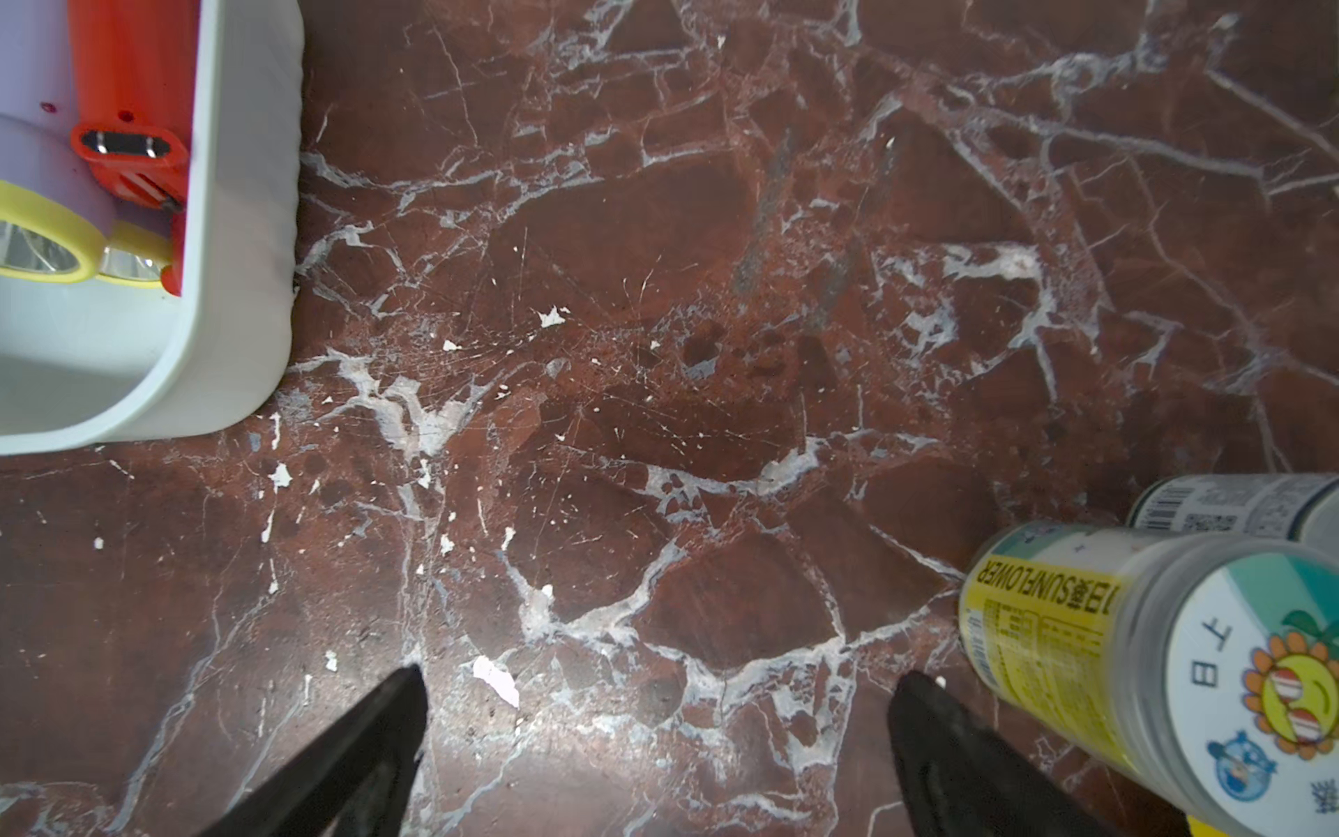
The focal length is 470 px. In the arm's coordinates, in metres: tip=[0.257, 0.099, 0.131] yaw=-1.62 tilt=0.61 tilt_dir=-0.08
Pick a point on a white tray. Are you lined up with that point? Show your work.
White tray: pixel (118, 361)
Spot straight below the gripper: (651, 580)
Offset right in the image ≈ -0.251 m
Offset up in the image ≈ 0.091 m
Image right, in the arm's axes = (cos(yaw), sin(yaw)) = (cos(-1.62), sin(-1.62)) = (-0.049, -0.999)
Image up, in the arm's axes = (-sin(yaw), cos(yaw)) = (0.999, -0.049)
Move = offset right × image right + offset up × image up = -0.251 × (-0.049, -0.999) + 0.091 × (0.999, -0.049) = (0.103, 0.246) m
Goal = tip + move = (0.257, 0.099) + (0.103, 0.246) = (0.360, 0.345) m
Length of the move = √(0.103² + 0.246²) = 0.267 m
Lined up (within 0.02 m)? 0.267 ≥ 0.02, so no
